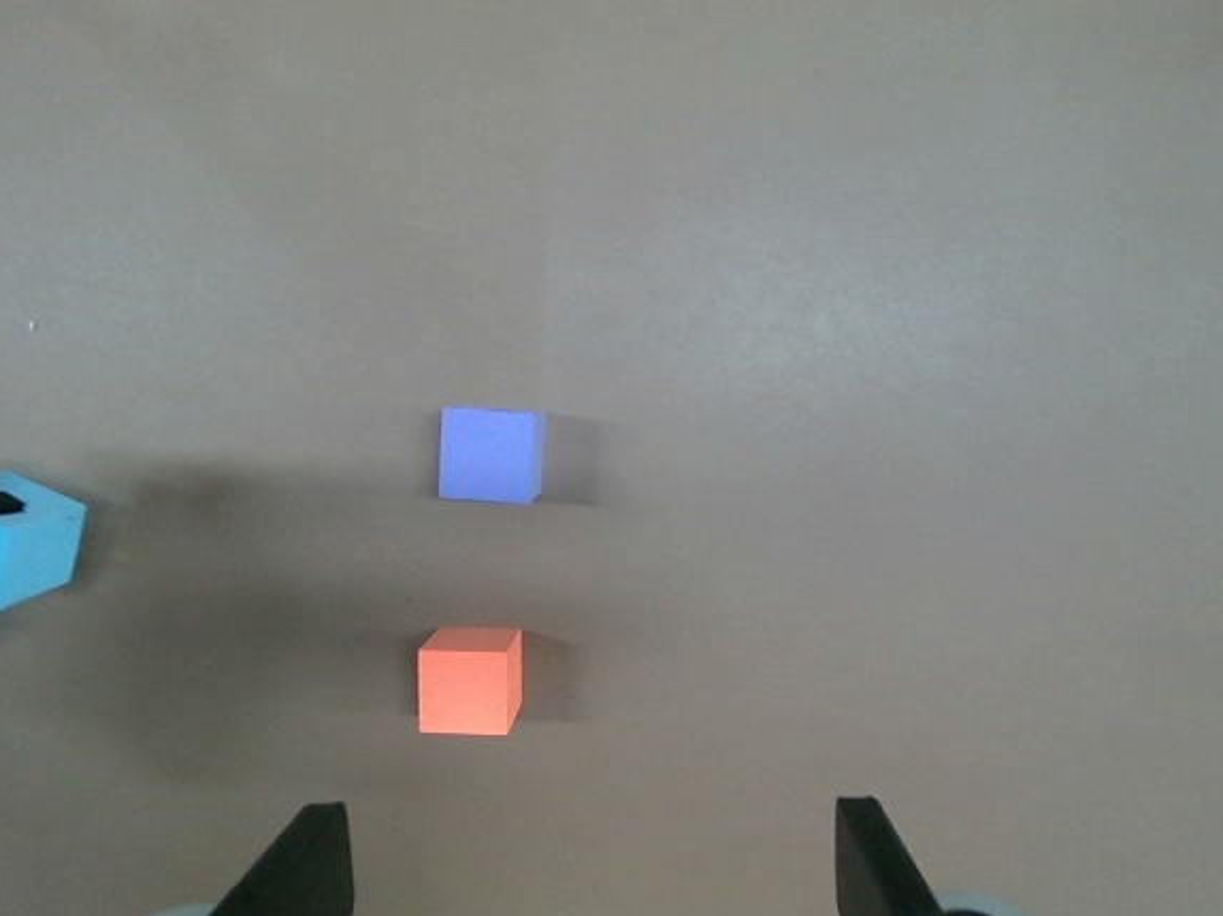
1. Any idea how wide the orange block seen at <465, 665> is?
About 7.0 cm across.
2. Let me check the distance from the orange block seen at <465, 665> to the blue block seen at <15, 554>.
About 30.8 cm.
